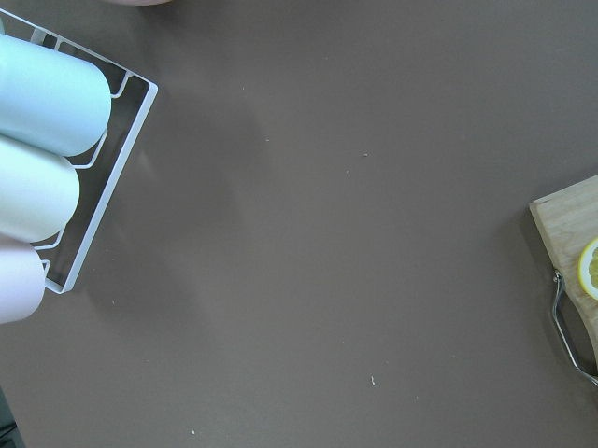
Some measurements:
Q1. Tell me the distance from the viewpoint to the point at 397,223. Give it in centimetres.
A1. Maybe 38.7 centimetres.

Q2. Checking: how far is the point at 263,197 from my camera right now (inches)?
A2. About 15.9 inches from the camera.

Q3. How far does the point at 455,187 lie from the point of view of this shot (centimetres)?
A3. 37.7 centimetres.

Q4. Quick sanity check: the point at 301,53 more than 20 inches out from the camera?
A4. No

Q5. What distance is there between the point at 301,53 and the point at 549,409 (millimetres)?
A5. Best guess: 384 millimetres.

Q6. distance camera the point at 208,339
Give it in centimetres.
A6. 42.2 centimetres or so.

